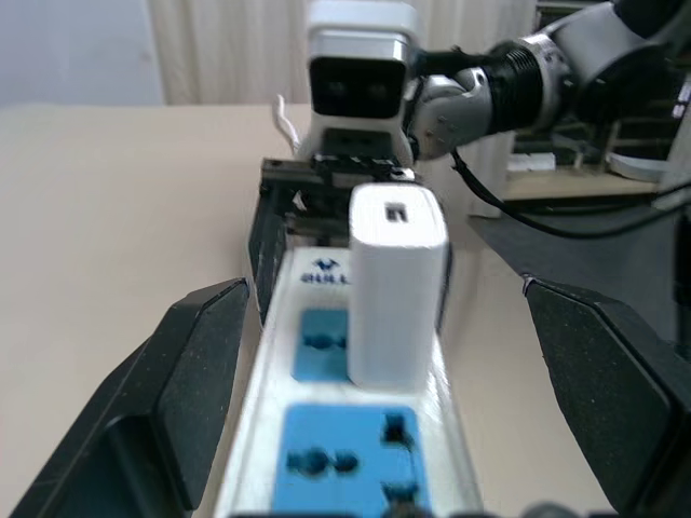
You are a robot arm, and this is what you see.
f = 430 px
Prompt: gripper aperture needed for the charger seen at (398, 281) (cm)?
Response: 2.4 centimeters

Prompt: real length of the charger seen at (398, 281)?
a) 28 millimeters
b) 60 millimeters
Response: b

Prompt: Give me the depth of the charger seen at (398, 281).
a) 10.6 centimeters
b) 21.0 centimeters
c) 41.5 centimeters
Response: a

